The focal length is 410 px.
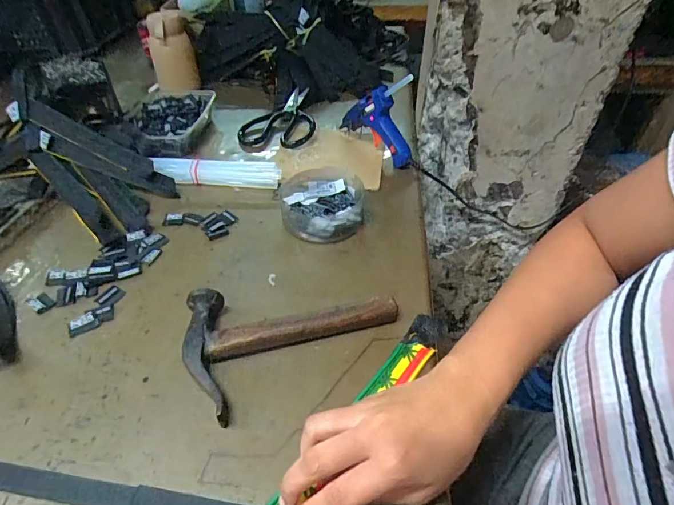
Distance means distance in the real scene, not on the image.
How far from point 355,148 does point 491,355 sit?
0.412 m

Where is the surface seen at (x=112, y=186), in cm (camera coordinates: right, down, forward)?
(-29.0, -8.5, 53.1)

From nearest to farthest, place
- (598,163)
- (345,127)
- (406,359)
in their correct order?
(406,359) < (345,127) < (598,163)

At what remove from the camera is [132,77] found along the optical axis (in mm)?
905

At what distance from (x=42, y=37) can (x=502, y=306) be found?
0.674m

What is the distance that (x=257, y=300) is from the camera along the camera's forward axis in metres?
0.406

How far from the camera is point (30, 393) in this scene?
333 mm

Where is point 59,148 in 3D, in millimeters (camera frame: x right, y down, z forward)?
(-370, -139, 550)

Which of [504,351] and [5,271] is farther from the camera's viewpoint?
[5,271]

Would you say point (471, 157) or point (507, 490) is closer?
point (507, 490)

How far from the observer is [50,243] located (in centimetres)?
47.5

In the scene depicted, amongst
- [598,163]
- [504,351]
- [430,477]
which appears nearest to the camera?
[430,477]

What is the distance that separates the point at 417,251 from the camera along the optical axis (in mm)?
454

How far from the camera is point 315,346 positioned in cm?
36.0

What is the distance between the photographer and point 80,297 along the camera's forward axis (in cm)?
41.0

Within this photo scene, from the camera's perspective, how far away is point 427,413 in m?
0.261

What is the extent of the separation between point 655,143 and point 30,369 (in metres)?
1.146

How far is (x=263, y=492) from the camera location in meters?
0.276

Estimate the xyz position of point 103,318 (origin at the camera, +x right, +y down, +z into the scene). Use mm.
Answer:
(-220, 62, 388)

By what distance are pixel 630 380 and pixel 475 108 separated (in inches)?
16.04

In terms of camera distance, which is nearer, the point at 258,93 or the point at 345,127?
the point at 345,127

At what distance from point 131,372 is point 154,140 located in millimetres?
379

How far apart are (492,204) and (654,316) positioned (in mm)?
433
